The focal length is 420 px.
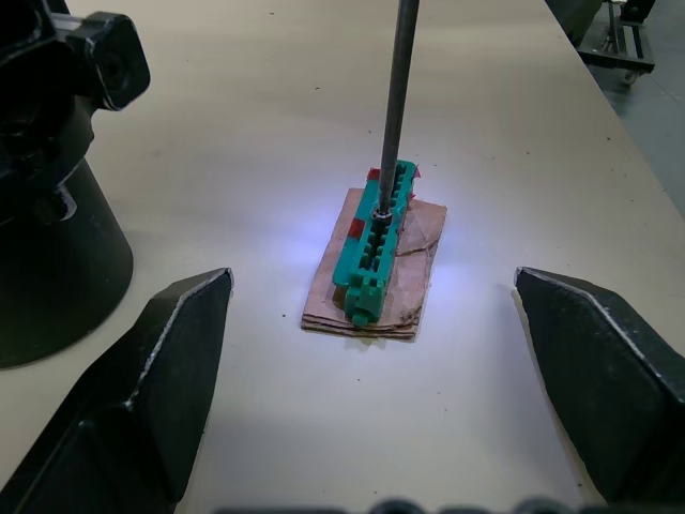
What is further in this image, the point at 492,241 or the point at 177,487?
the point at 492,241

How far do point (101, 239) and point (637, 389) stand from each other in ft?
0.35

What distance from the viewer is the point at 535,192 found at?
0.13m

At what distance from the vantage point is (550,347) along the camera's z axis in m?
0.09

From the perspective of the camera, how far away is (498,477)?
0.08m

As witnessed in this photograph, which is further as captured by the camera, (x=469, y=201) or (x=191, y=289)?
(x=469, y=201)

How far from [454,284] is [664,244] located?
62 millimetres

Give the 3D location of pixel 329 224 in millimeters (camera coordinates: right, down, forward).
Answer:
(-3, -9, 122)

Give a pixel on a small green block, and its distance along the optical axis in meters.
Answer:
(375, 245), 0.103 meters

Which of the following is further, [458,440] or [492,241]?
[492,241]

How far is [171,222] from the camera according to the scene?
12.3cm

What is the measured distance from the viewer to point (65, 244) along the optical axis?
0.08 metres

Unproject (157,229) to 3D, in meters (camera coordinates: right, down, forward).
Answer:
(-0.053, -0.007, 0.121)

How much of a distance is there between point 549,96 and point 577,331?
13.3cm

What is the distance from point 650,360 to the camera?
0.201 ft

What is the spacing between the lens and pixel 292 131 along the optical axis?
155 millimetres

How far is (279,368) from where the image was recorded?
93 mm

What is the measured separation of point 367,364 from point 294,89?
0.13 m

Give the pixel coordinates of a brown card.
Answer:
[412, 272]
